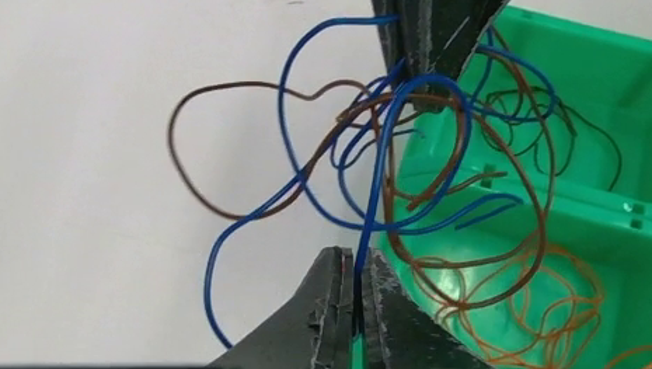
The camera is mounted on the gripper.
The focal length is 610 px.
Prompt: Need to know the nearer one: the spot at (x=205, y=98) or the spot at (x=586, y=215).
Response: The spot at (x=586, y=215).

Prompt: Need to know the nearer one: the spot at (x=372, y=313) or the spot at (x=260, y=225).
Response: The spot at (x=372, y=313).

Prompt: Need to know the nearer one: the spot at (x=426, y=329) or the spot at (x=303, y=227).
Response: The spot at (x=426, y=329).

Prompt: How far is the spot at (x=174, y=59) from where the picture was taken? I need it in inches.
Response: Roughly 19.5 inches.

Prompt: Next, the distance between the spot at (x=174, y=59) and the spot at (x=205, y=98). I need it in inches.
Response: Roughly 1.8 inches.

